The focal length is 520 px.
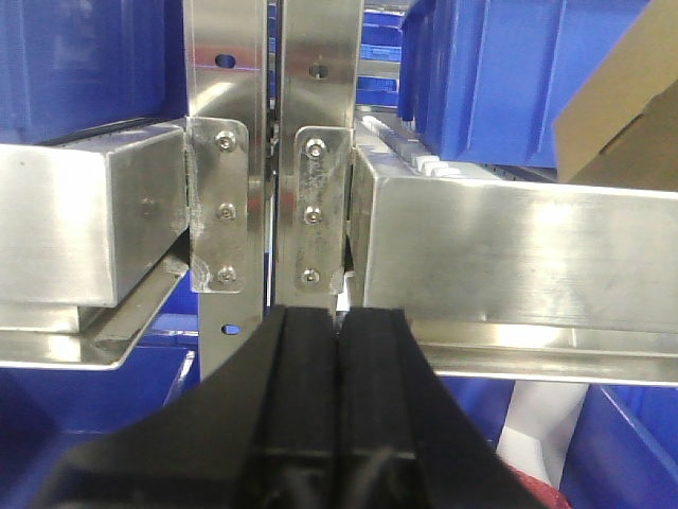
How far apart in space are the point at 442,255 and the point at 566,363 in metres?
0.100

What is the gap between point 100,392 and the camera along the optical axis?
85.5 centimetres

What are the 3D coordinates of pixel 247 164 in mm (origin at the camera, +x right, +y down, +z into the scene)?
(-52, -43, 345)

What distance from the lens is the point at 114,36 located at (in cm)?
48.7

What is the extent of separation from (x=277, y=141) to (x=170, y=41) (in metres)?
0.342

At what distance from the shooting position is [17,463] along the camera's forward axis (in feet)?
2.684

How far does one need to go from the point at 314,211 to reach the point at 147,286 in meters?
0.119

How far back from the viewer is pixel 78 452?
0.199 ft

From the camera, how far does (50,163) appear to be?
214 mm

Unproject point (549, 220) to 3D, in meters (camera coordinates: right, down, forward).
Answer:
(0.099, -0.005, 0.234)

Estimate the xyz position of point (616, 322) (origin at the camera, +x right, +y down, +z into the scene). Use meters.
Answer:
(0.139, 0.044, 0.253)

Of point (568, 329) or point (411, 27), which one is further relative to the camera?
point (411, 27)

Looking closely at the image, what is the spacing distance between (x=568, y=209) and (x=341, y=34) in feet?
0.550

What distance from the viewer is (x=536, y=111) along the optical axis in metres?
0.496

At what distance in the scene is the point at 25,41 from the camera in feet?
1.116

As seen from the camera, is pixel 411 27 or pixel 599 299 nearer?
pixel 599 299

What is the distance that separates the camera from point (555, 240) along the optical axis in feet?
0.778

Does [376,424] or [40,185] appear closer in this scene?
[376,424]

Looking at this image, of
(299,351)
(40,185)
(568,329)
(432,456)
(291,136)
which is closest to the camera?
(432,456)

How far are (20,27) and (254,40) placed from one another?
0.154 m

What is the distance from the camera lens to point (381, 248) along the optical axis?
240mm

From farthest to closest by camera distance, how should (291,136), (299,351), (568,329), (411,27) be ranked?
(411,27)
(291,136)
(568,329)
(299,351)

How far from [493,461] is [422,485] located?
12mm
